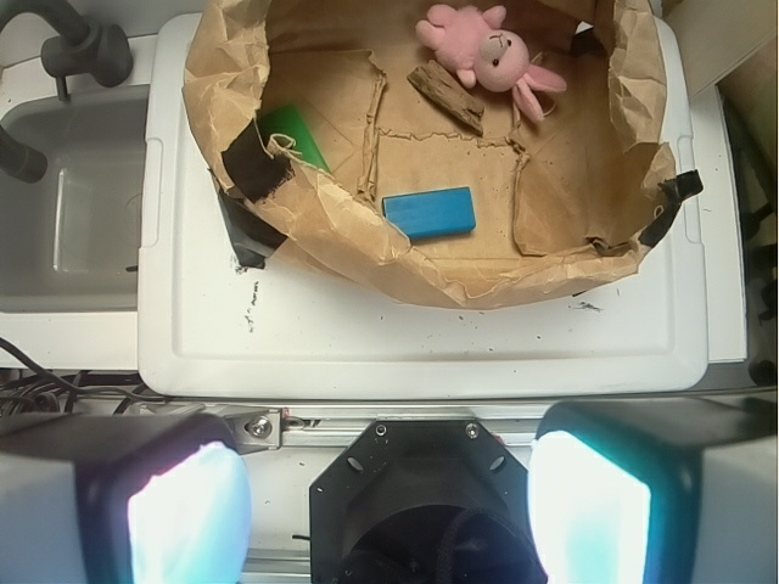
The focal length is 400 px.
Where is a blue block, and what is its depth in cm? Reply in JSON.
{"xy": [427, 213], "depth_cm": 27.7}
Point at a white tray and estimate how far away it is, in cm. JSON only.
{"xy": [402, 335], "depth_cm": 28.4}
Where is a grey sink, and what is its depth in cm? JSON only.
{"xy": [68, 218], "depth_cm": 30.2}
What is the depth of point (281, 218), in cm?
17.9
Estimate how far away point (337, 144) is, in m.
0.29
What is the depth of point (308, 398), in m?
0.28
